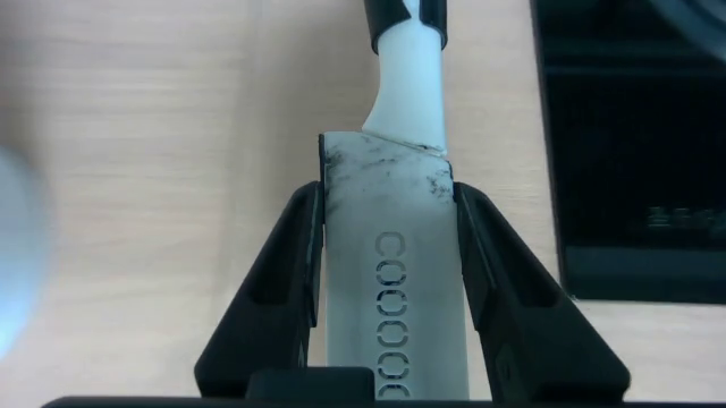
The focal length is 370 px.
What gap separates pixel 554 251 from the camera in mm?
232

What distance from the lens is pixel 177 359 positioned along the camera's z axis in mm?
214

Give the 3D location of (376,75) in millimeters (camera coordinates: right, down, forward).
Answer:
(12, -96, 274)

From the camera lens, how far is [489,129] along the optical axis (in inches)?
10.13

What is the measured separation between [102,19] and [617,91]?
1.287ft

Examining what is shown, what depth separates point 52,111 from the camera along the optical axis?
0.268 metres

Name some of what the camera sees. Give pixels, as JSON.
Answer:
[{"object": "handle", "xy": [410, 78]}, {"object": "blade", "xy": [389, 296]}]

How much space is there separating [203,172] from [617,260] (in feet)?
0.891

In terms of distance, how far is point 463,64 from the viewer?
0.274m

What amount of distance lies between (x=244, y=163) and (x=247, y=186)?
0.017 meters

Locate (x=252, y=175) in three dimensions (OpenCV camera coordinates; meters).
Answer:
(-0.073, -0.020, 0.251)

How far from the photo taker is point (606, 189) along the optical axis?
24.0 centimetres

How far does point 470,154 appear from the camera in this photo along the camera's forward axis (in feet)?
0.825

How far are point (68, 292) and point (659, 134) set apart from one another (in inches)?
15.54

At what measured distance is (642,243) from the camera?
23.0cm
